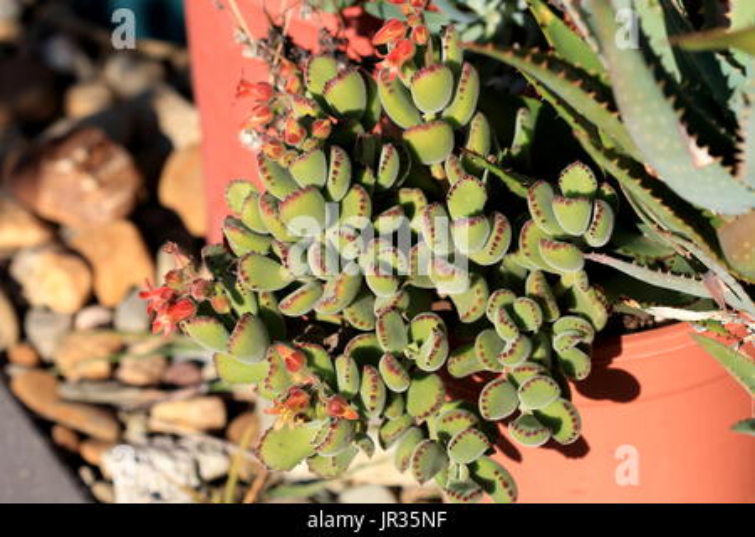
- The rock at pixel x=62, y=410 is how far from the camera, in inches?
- That's 49.6 in.
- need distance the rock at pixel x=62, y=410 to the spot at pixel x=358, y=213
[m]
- Just about 0.438 m.
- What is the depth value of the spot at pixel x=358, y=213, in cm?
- I'd say 89.9 cm.
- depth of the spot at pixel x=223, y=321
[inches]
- About 36.0 in.
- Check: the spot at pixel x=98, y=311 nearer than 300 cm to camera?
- Yes.
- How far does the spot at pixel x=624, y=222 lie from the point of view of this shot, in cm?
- Close to 96.5 cm.
